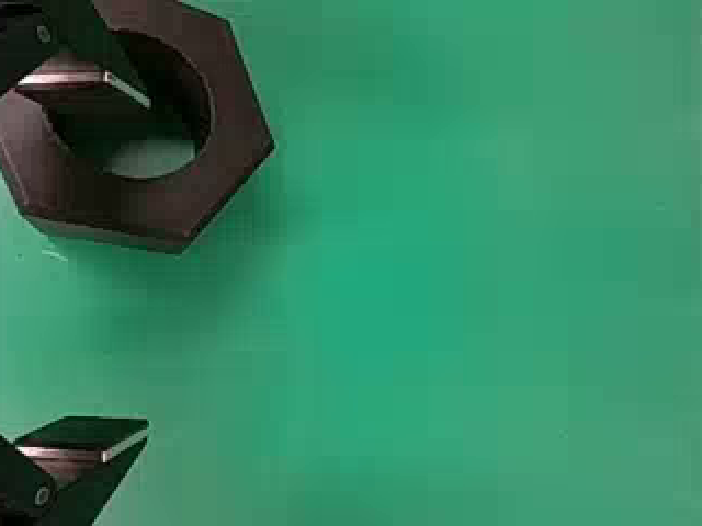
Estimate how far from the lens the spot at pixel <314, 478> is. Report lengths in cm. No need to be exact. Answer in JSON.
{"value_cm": 24}

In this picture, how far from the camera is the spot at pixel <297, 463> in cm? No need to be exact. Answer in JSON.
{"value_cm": 24}

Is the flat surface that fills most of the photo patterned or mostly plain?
It is mostly plain, with only soft variations in shade.

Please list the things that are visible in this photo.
A dark hexagonal ring resembling a nut, two dark gripper fingers and a green surface are visible.

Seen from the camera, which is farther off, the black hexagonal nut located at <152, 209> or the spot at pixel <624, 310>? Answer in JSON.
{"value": "spot at pixel <624, 310>"}

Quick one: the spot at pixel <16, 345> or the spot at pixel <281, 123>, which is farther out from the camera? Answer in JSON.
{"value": "spot at pixel <281, 123>"}

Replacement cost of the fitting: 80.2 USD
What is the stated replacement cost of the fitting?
80.2 USD

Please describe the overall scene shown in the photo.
The photo looks onto a green surface that is mostly empty. A dark six-sided object with a round hole lies in the upper left, with one gripper finger extending over its opening. A second gripper finger is visible at the lower left.

